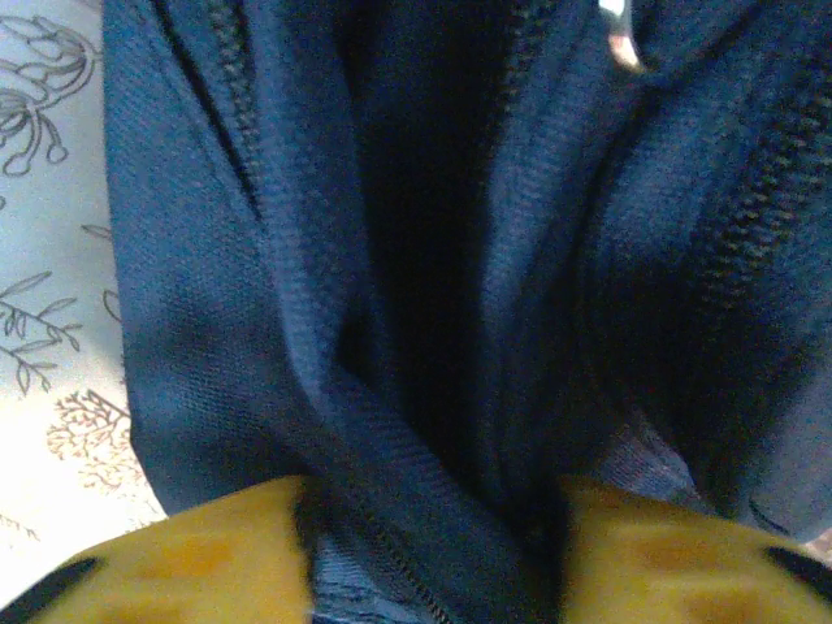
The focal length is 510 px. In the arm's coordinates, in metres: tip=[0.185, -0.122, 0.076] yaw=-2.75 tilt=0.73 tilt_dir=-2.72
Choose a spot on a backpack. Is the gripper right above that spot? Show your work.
Backpack: pixel (440, 246)
Spot straight below the gripper: (430, 498)
Error right in the image ≈ 0.015 m
Error up in the image ≈ 0.042 m
Image right, in the arm's axes = (cos(yaw), sin(yaw)) = (cos(-2.75), sin(-2.75)) = (-0.924, -0.382)
Image up, in the arm's axes = (-sin(yaw), cos(yaw)) = (0.382, -0.924)
Move = error right × image right + error up × image up = 0.015 × (-0.924, -0.382) + 0.042 × (0.382, -0.924) = (0.002, -0.045) m
New position = tip + move = (0.185, -0.122) + (0.002, -0.045) = (0.187, -0.167) m
Length of the move = √(0.002² + (-0.045)²) = 0.045 m
Lined up (within 0.02 m)? 0.045 ≥ 0.02, so no
